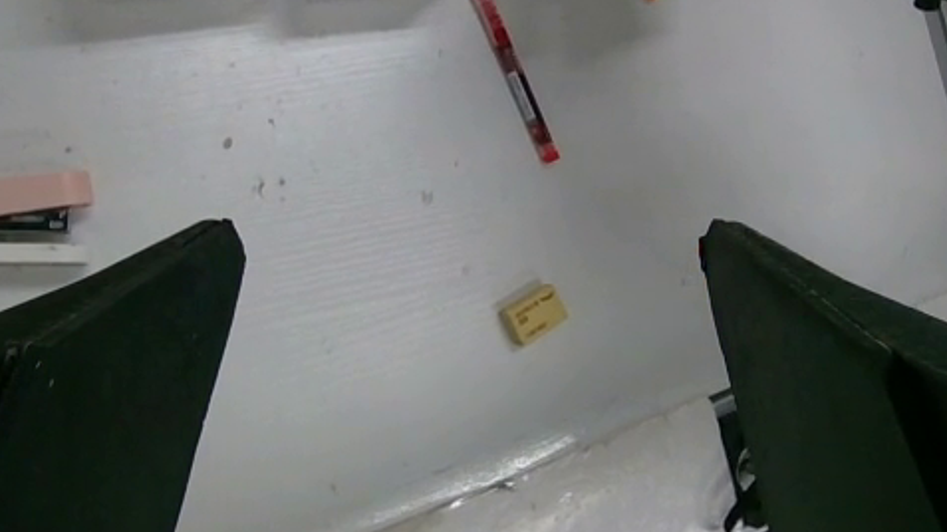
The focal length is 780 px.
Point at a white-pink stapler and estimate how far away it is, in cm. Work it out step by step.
Position in the image: (8, 221)
Edges: (0, 179), (0, 263)
Apparent span = 263 - 179 = 84 px
True span ≈ 3.5 cm
Depth = focal length × true span / apparent span = 780 × 3.5 / 84 = 32.5 cm
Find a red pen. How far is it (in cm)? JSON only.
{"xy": [499, 36], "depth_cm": 45.7}
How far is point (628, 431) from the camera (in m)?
0.457
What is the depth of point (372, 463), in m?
0.392
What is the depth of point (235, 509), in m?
0.362
